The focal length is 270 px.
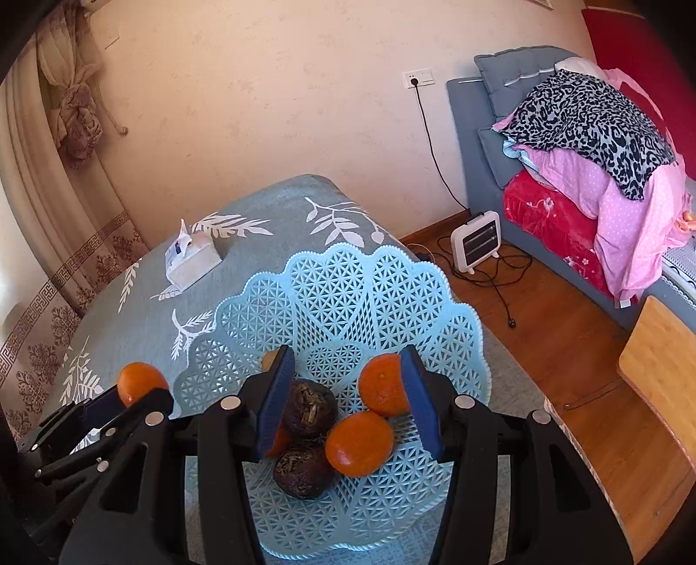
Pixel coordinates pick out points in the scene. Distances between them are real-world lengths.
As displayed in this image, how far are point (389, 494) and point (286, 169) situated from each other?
1202mm

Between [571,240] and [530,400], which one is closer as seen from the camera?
[530,400]

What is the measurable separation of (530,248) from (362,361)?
130.0 cm

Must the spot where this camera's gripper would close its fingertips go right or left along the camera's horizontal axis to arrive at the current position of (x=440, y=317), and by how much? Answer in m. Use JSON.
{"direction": "right", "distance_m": 0.058}

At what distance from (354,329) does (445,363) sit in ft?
0.285

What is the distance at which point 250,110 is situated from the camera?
0.902 metres

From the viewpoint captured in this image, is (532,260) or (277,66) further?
(532,260)

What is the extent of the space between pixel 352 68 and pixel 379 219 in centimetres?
79.0

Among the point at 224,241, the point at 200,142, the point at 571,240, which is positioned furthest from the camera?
the point at 200,142

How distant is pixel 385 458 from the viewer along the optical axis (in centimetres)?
12.2

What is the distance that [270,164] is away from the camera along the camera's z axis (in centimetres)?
105.7

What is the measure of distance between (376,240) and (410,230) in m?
1.230

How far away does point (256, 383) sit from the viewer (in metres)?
0.090

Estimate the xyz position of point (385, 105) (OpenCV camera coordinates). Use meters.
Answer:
(0.194, -0.849, 1.048)

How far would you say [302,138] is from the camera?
3.412 ft

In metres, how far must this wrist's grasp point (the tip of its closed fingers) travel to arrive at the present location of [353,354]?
0.075

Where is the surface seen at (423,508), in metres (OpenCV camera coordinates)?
(0.031, 0.089, 0.075)

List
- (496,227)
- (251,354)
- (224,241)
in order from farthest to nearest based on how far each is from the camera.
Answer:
(496,227), (224,241), (251,354)

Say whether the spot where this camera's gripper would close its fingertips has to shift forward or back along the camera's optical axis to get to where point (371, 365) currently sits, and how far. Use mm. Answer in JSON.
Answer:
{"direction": "forward", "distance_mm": 26}

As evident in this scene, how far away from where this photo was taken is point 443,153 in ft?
4.130

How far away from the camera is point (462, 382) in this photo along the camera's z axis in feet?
0.403

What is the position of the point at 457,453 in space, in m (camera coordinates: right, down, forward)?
(0.032, 0.049, 0.061)

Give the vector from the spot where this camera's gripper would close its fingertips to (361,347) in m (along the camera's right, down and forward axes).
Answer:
(0.012, 0.011, 0.074)

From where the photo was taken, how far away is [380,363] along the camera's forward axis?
0.153m

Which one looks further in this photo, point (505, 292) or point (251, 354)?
point (505, 292)

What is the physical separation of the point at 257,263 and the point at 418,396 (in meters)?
0.319

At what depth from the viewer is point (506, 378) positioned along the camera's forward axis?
14.9 cm
